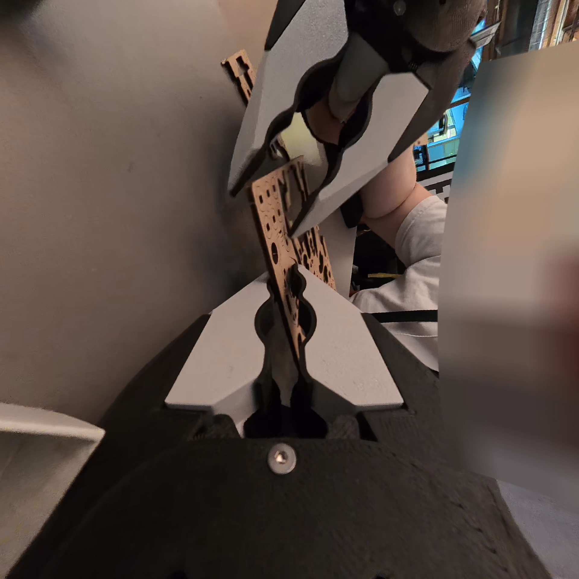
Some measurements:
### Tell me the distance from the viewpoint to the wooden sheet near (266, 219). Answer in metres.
Around 0.109 m.

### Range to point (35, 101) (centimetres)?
Maybe 7.3 cm.

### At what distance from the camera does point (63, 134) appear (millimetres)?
Its depth is about 78 mm.

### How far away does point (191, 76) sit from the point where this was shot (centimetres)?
About 12.7 cm.

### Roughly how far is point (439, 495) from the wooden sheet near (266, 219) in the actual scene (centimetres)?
Around 10.2 cm.

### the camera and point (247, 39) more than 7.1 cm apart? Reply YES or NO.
YES.

